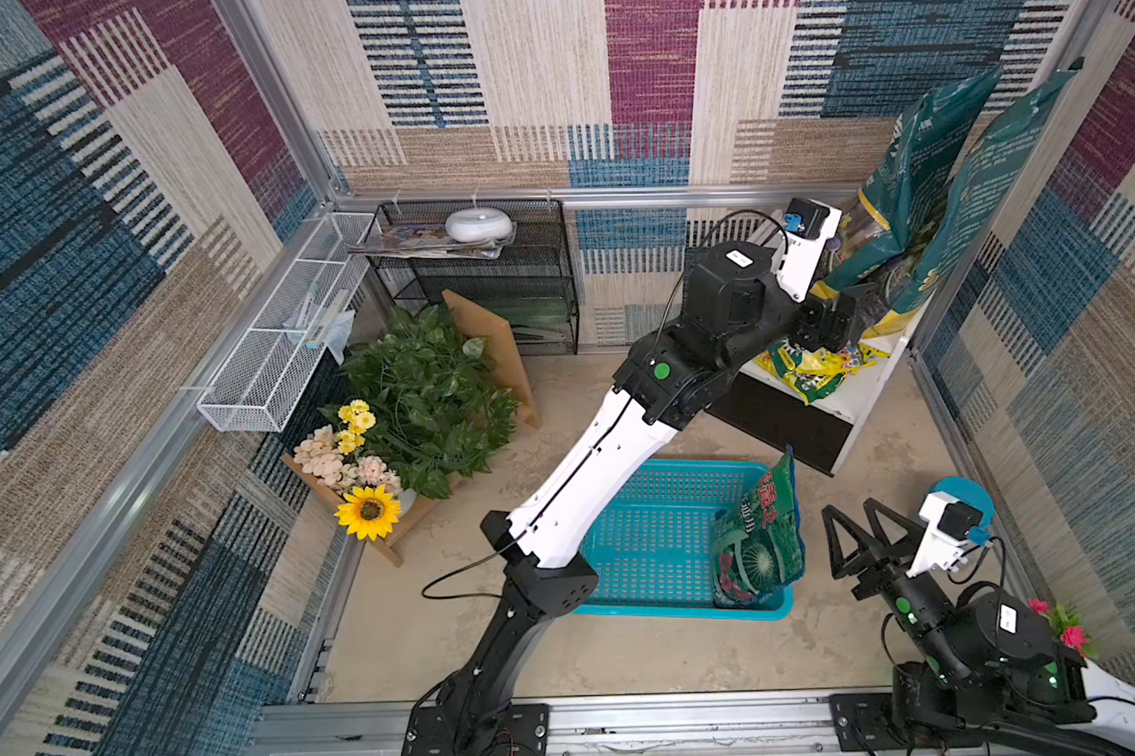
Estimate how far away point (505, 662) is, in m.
0.600
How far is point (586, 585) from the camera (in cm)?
55.5
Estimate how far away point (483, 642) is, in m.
0.613
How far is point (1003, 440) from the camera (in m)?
0.987
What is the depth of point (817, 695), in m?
0.788
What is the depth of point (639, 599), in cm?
87.2
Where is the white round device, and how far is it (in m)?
(475, 224), 0.882 m
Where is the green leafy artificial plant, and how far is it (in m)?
(434, 405), 0.788 m
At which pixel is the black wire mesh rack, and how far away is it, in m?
(529, 284), 1.128 m
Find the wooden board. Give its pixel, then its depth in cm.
(496, 332), 87.6 cm
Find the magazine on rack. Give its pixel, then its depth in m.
(428, 240), 0.912 m
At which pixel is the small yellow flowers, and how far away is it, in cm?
(357, 416), 71.2 cm
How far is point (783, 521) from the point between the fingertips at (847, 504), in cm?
10.4
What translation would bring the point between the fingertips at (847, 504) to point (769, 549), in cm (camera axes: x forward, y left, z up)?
10.1, 7.2, -8.3
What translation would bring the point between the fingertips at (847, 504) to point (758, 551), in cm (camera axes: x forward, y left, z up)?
11.7, 8.4, -9.1
